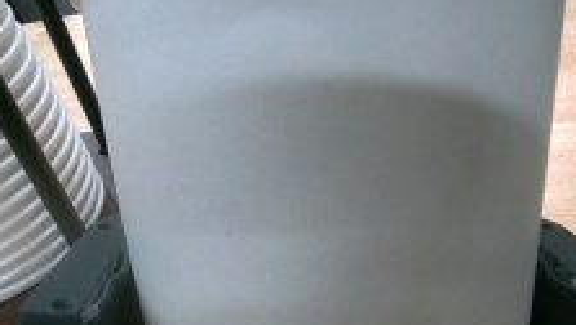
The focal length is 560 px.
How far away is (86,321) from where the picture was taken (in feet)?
0.212

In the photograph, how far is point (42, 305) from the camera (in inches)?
2.60

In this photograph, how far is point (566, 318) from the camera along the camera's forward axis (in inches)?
2.90

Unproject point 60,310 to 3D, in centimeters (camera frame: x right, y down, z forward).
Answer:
(-2.7, 1.8, 6.5)

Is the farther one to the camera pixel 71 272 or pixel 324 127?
pixel 71 272

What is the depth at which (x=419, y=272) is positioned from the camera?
0.059 meters

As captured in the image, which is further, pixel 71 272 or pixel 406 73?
pixel 71 272

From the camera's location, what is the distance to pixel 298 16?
52mm

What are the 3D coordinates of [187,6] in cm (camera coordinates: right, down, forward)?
(-1.0, -1.5, 5.5)

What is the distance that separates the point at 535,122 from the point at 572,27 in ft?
0.701

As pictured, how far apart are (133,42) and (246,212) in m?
0.022

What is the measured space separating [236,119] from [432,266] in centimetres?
2.6

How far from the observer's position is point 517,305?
0.231 feet

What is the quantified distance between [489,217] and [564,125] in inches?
6.05

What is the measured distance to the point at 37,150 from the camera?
0.470ft

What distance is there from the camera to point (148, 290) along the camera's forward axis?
0.072 meters

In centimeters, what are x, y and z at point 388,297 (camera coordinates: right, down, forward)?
(1.1, 1.5, 5.9)

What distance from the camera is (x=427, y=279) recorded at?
60 mm

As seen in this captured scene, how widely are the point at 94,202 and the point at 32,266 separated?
29 mm
